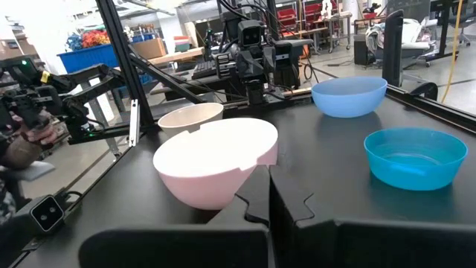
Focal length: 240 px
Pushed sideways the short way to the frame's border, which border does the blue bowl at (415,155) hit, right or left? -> right
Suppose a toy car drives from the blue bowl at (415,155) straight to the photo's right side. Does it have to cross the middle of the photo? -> no
